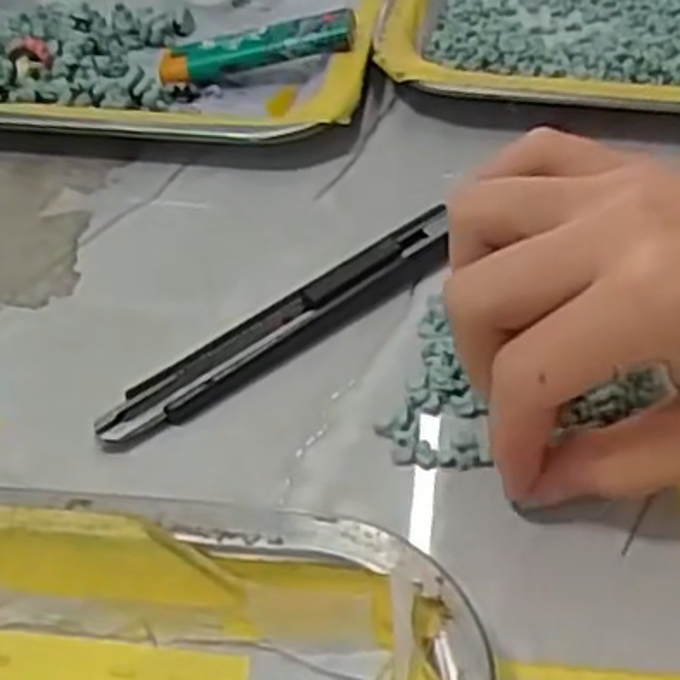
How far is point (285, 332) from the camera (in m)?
0.322
